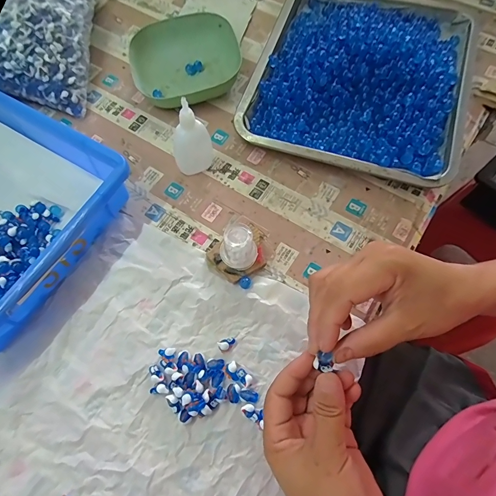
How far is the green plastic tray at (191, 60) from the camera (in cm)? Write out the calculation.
Endpoints: (128, 58), (241, 58)
Real size ≈ 15.6 cm
Size in pixels = 241 − 128 = 113 px
Focal length ≈ 320 px
Distance = focal length × real size ÷ size in pixels = 320 × 15.6 ÷ 113 = 44.2 cm
